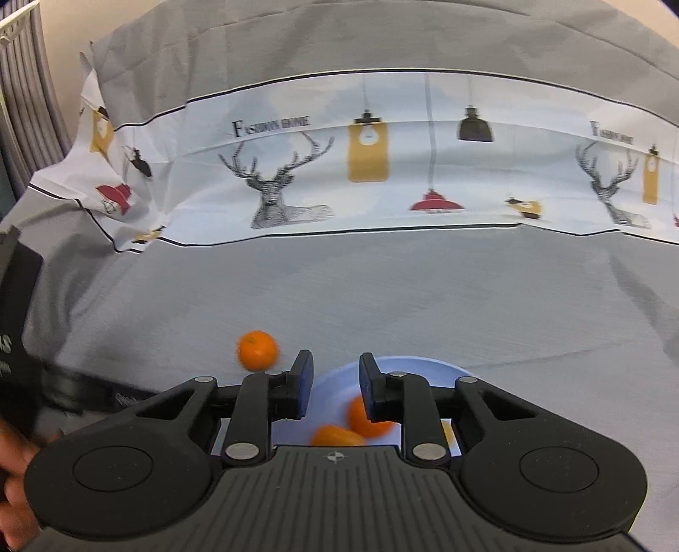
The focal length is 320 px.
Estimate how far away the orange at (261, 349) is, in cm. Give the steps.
True size: about 3.8 cm
Edge pixels: (237, 353), (277, 348)
Apparent size = sqrt((277 - 237)^2 + (353 - 348)^2) = 40 px
Distance from the camera = focal length * true size / apparent size = 320 * 3.8 / 40 = 30.4 cm
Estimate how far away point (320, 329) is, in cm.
31.6
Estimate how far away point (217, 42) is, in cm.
38.0
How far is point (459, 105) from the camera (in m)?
0.412
